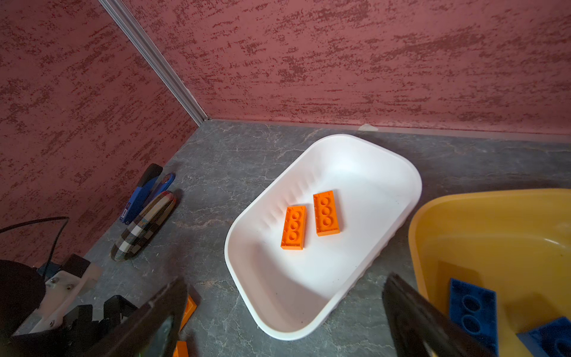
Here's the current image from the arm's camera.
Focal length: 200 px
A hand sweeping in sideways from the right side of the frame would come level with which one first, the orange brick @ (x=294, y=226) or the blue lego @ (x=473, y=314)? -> the blue lego
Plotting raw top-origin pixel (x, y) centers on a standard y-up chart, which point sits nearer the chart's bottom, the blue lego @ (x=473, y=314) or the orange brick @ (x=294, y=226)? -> the orange brick
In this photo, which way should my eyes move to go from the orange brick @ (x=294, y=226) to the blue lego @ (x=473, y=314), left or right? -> right
